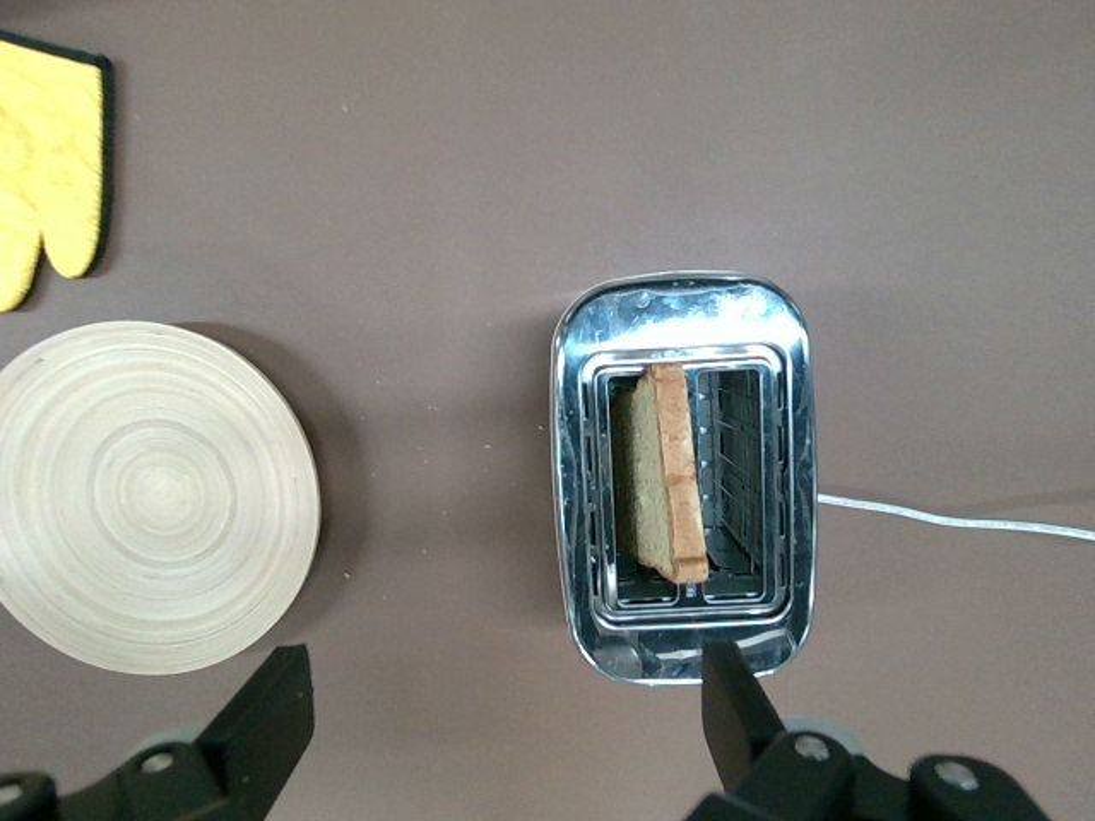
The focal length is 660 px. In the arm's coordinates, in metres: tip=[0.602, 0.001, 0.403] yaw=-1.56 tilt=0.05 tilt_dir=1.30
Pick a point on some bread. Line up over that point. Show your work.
Bread: pixel (659, 522)
Where the gripper would land: (549, 474)
Offset right in the picture ≈ 0.061 m
Offset up in the picture ≈ -0.021 m
Picture right, in the arm's axes = (cos(yaw), sin(yaw)) = (cos(-1.56), sin(-1.56)) = (0.011, -1.000)
Picture up, in the arm's axes = (-sin(yaw), cos(yaw)) = (1.000, 0.011)
Move = offset right × picture right + offset up × picture up = 0.061 × (0.011, -1.000) + (-0.021) × (1.000, 0.011) = (-0.020, -0.061) m
Goal = tip + move = (0.602, 0.001) + (-0.020, -0.061) = (0.582, -0.060) m
Distance to move = √((-0.020)² + (-0.061)²) = 0.064 m
Already lined up (within 0.02 m)? 0.064 ≥ 0.02, so no
